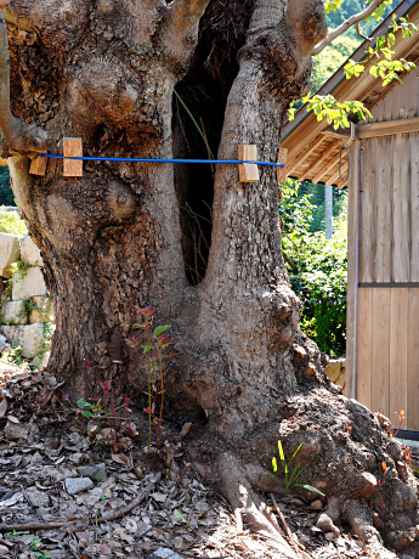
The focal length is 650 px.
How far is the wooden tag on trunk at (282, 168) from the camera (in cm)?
444.7
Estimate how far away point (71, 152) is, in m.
3.643
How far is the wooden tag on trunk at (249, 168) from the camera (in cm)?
387.3
